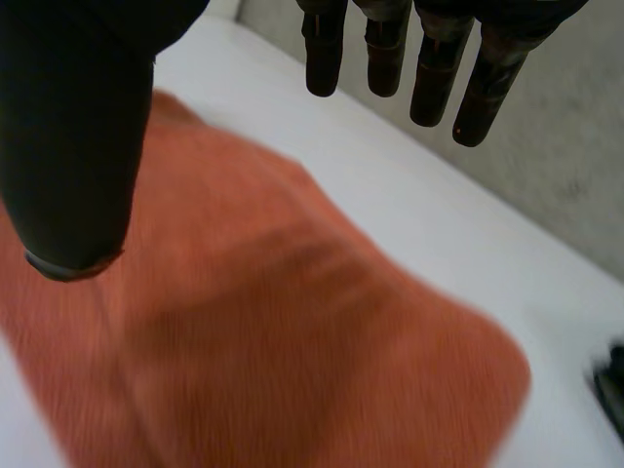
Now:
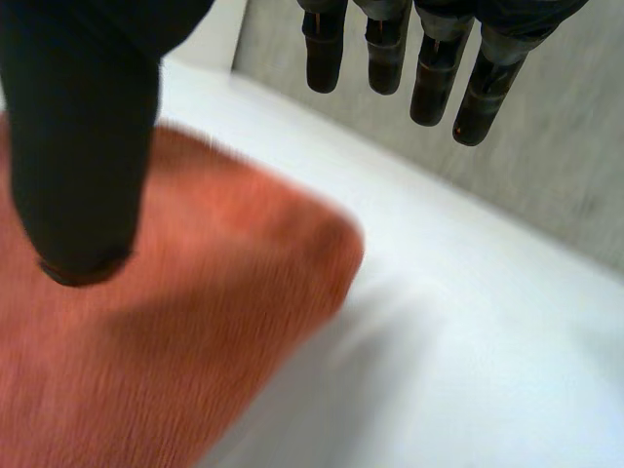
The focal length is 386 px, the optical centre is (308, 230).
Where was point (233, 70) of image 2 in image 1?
[236, 22]
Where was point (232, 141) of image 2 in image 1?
[222, 101]
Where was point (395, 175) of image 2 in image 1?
[386, 146]
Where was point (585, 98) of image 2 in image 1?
[584, 83]
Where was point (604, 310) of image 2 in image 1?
[565, 294]
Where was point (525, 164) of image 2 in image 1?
[516, 145]
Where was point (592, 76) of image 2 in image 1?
[594, 60]
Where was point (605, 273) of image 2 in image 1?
[579, 259]
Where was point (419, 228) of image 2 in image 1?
[398, 202]
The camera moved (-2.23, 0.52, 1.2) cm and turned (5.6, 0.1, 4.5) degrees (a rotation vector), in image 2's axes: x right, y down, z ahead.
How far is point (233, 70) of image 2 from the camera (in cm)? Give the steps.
Same point in image 1: (236, 22)
Lens distortion: small
Without the rotation = (236, 22) rotated by (-5.6, -0.1, -4.5) degrees = (225, 74)
Disparity in x = 225 − 233 = -8 px, too small to triangulate
Depth by eye ≈ 91.8 cm
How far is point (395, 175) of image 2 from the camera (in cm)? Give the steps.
Same point in image 1: (386, 146)
Lens distortion: small
Without the rotation = (386, 146) rotated by (-5.6, -0.1, -4.5) degrees = (379, 179)
Disparity in x = 379 − 395 = -16 px
Pixels from centre = 379 − 308 = 71 px
Depth = (focal length × move right − pixels from centre × move ahead) / disparity = (386 × (-2.23) − 71 × 1.2) / (-16) = (-860.78 − 85.2) / (-16) = -945.98 / (-16) = 59.1 cm
